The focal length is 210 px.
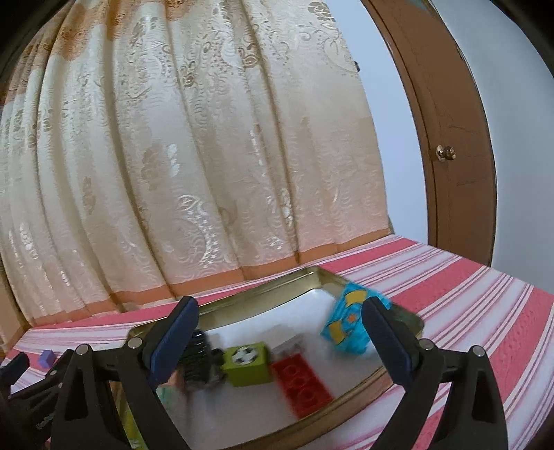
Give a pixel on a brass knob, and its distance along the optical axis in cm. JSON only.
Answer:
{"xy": [445, 152], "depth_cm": 53.2}

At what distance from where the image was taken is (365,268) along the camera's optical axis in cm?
37.1

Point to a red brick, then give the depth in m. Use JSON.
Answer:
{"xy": [303, 386], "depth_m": 0.142}

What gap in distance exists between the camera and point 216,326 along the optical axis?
10.57 inches

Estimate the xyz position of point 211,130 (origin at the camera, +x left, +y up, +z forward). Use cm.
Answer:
(12.6, 20.1, 34.4)

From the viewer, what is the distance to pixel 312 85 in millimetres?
333

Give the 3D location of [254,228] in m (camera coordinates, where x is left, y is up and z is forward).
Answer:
(0.047, 0.019, 0.400)

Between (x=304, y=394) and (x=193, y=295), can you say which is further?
(x=193, y=295)

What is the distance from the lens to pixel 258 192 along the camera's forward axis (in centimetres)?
37.6

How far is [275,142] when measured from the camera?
35.8 centimetres

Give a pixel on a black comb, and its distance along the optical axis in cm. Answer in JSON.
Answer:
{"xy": [197, 359], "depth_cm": 16.8}

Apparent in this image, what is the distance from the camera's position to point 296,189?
14.90 inches

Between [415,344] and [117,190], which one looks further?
[117,190]

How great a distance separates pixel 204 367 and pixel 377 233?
46.4 cm

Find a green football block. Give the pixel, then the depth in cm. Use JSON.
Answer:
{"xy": [248, 361], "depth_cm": 16.9}

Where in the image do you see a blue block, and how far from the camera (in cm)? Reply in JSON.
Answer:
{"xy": [347, 329], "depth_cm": 17.6}

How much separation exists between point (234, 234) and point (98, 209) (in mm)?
288

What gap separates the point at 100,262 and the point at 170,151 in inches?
11.45

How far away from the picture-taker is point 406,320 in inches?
6.46

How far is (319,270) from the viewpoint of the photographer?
0.982 ft

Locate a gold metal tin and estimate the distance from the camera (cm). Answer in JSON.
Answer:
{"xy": [312, 273], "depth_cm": 30.8}

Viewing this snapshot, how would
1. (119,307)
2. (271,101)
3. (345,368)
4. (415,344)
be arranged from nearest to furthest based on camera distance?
(415,344), (345,368), (271,101), (119,307)

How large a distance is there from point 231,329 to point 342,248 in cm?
30.2
